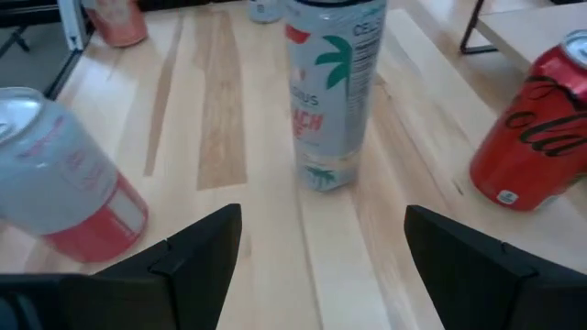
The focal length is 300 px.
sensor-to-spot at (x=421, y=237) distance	9 cm
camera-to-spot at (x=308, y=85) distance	18 cm
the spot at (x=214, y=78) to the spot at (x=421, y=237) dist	35 cm
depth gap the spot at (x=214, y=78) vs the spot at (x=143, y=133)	6 cm
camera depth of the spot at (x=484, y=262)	7 cm
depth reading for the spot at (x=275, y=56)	40 cm
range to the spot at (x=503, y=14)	35 cm
